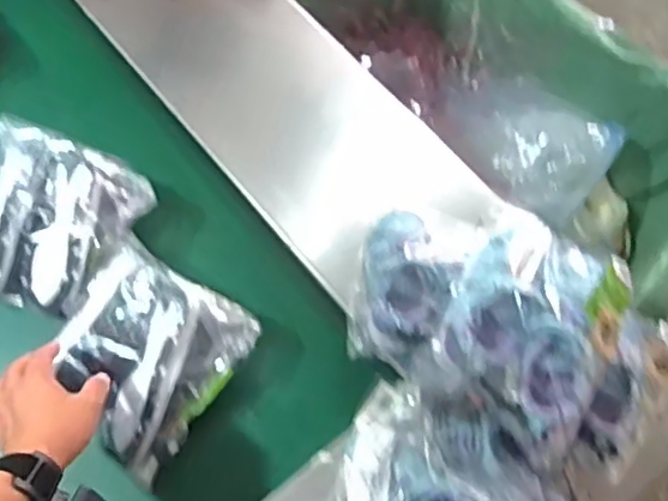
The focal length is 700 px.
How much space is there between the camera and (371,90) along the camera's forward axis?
105.0 cm

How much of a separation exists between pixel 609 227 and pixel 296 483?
2.923 ft

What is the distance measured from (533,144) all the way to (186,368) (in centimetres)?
75.4

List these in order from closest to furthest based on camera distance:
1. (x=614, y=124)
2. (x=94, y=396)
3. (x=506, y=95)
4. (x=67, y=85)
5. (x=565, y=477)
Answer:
(x=94, y=396) → (x=565, y=477) → (x=67, y=85) → (x=614, y=124) → (x=506, y=95)

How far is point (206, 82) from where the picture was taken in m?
1.159

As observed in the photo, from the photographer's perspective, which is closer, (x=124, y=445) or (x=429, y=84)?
(x=124, y=445)

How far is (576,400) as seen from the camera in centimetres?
65.6

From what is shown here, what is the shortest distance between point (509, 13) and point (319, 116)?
41.9cm

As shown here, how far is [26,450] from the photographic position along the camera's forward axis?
1.827ft

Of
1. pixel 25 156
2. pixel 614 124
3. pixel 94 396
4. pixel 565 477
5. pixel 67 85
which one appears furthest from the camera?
pixel 614 124

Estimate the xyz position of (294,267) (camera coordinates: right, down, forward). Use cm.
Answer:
(-5.1, 2.2, 90.5)

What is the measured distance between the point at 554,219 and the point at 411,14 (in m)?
0.478

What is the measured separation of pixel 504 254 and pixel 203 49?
0.670 m

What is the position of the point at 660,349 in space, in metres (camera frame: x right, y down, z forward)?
(0.348, 0.106, 0.755)

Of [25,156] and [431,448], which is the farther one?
[25,156]

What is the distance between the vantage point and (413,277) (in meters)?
0.780

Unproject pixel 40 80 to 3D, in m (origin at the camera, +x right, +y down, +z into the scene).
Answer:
(-0.424, -0.245, 1.009)

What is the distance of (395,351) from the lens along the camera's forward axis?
773mm

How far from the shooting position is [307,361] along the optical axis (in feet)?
2.755

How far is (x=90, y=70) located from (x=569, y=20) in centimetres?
76.4

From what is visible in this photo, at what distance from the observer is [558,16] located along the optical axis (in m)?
1.168

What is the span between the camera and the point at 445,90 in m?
1.367

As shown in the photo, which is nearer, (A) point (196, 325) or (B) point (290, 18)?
(A) point (196, 325)
